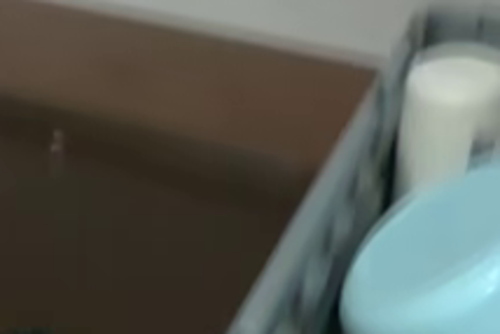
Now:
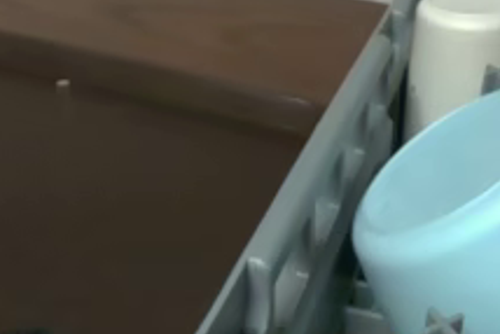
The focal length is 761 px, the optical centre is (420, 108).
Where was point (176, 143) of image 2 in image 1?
[168, 205]
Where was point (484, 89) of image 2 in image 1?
[471, 159]
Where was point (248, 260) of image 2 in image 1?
out of view
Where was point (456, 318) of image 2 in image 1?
out of view
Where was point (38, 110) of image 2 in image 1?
[32, 170]
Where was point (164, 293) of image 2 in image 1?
out of view
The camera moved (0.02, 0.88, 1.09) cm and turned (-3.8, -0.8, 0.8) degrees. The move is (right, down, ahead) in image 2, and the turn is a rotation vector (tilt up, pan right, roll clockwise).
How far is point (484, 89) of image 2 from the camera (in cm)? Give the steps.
Same point in image 1: (471, 159)
Lens distortion: small
Corrected for the turn = (471, 159) rotated by (3.8, 0.8, -0.8) degrees = (482, 108)
Parallax in y = 108 - 89 = 19 px
Pixels from centre = 108 - 108 = 0 px
Depth = (focal length * move down - pixels from centre * move ahead) / parallax = (761 * 0.88 - 0 * 1.09) / 19 = (669.68 - 0) / 19 = 669.68 / 19 = 35.2 cm
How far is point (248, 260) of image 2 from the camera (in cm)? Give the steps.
Same point in image 1: out of view, so can't triangulate
Depth by eye: about 21.0 cm
